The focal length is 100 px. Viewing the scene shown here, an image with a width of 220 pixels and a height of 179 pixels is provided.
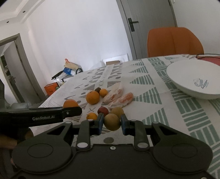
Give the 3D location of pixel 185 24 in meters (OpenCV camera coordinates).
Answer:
(1.002, -0.916, 0.925)

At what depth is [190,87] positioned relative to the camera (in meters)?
0.208

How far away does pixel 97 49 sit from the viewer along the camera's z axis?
1712mm

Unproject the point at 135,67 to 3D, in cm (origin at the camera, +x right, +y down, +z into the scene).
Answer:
(9.4, -9.6, 41.4)

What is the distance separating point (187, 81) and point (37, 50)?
9.397ft

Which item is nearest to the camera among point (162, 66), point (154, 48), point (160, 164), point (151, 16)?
point (160, 164)

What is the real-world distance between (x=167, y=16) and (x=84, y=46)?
1.571 meters

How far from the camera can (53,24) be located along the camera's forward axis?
1.537m

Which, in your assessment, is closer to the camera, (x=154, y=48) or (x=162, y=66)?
(x=162, y=66)

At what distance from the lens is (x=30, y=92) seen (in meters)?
2.135

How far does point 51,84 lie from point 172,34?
2.495 meters

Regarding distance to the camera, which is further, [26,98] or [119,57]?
[26,98]

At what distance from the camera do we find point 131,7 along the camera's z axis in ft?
3.970

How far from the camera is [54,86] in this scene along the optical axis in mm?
2125

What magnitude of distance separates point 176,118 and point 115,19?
172.0 centimetres

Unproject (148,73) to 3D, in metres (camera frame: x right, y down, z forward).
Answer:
(0.123, -0.061, 0.341)

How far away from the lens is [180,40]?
0.597 meters

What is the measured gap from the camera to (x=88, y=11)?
4.440ft

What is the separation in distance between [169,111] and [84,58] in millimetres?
1913

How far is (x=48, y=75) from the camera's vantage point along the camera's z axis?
222.5 cm

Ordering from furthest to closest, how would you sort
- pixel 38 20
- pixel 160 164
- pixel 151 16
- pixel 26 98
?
pixel 26 98
pixel 38 20
pixel 151 16
pixel 160 164

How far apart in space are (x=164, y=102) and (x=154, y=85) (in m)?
0.078
